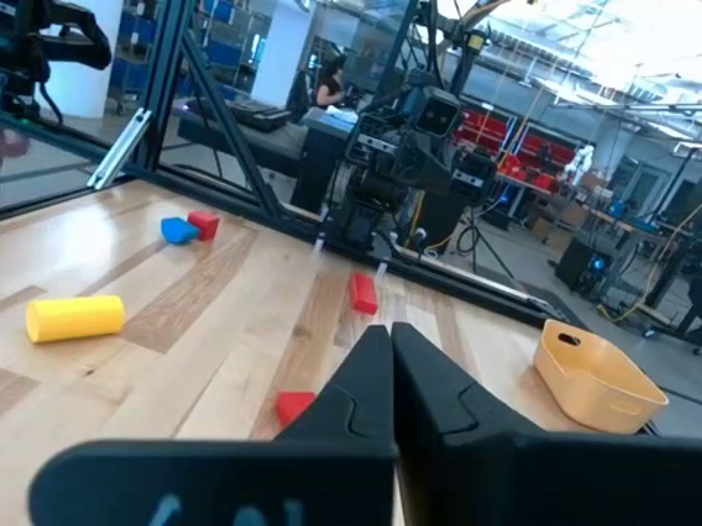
| the spot at pixel [607, 62] camera depth | 4.1 m. |
| depth of the spot at pixel [304, 338] | 0.5 m. |
| nearer of the spot at pixel [654, 130] and the spot at pixel [38, 354] | The spot at pixel [38, 354]. |
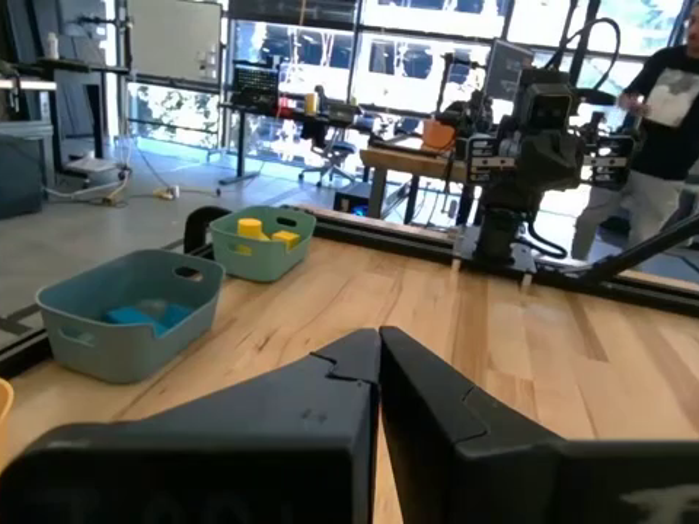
| the spot at pixel [254, 125] camera depth | 4.8 m. |
| depth of the spot at pixel [102, 181] | 3.9 m. |
| nearer of the spot at pixel [37, 114] and the spot at pixel [146, 160] | The spot at pixel [37, 114]. |
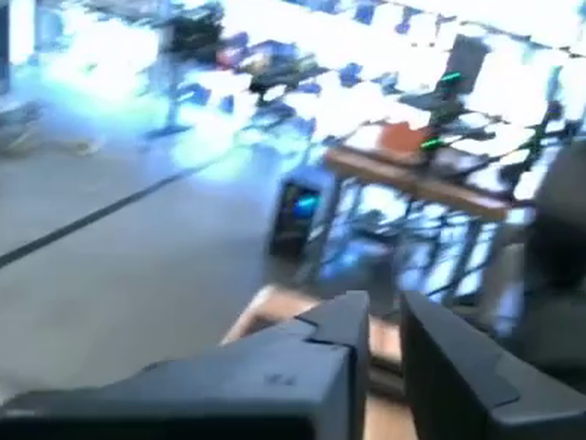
| the spot at pixel [571, 77] camera depth | 3.6 m. |
| depth of the spot at pixel [36, 92] | 4.5 m. |
| nearer of the spot at pixel [429, 411] and the spot at pixel [233, 240] | The spot at pixel [429, 411]. |
